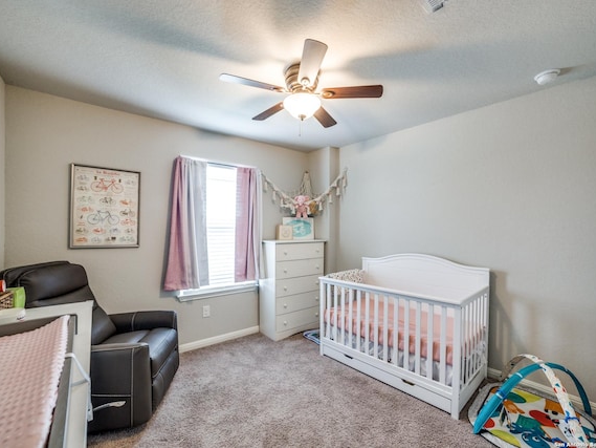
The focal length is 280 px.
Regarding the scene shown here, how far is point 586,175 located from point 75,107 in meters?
4.05

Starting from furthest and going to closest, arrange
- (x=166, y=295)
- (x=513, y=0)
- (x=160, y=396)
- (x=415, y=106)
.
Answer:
(x=166, y=295)
(x=415, y=106)
(x=160, y=396)
(x=513, y=0)

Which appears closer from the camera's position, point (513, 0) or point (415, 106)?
point (513, 0)

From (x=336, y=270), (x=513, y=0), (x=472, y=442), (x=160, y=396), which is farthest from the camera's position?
(x=336, y=270)

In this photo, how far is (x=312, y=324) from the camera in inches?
141

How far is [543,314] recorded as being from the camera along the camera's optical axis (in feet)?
6.96

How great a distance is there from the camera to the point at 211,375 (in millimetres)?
2487

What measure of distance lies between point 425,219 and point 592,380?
1.68 m

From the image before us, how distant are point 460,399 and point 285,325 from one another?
1896 mm

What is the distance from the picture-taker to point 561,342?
6.68 feet

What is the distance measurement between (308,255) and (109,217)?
82.8 inches

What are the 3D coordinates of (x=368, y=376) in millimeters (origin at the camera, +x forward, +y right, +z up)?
(2432, 617, -1323)

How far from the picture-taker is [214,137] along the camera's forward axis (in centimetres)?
322

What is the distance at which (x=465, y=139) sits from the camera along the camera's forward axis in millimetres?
2560

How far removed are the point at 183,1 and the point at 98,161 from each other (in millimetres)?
1776

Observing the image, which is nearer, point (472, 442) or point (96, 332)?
point (472, 442)

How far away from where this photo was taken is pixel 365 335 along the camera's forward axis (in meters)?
2.44

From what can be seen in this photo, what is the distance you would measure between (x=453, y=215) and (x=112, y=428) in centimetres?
307

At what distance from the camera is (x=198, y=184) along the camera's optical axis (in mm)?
3060

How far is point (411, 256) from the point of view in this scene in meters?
2.91

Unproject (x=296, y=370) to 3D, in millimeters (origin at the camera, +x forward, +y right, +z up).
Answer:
(2542, -3, -1321)

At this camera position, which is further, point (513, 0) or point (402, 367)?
point (402, 367)

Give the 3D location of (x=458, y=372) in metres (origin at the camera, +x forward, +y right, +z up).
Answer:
(1.87, 1.09, -1.01)
